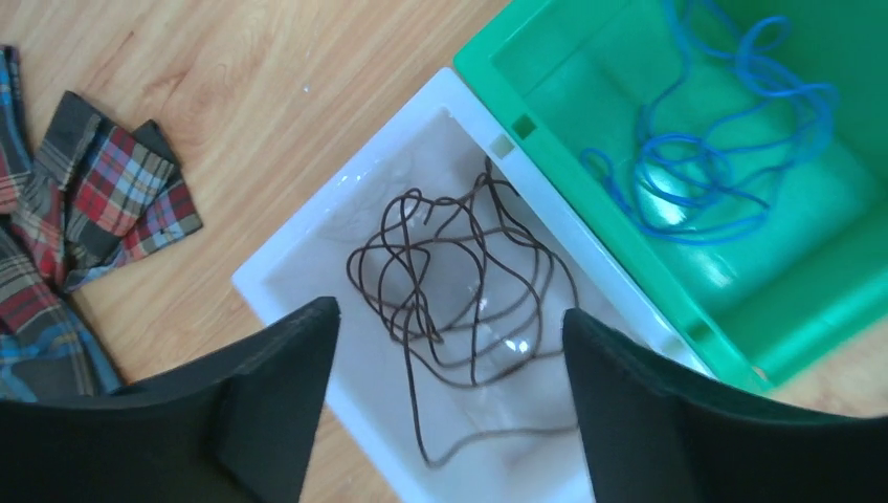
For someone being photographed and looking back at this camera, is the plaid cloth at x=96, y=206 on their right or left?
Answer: right
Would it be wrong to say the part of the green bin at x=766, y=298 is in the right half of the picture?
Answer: no
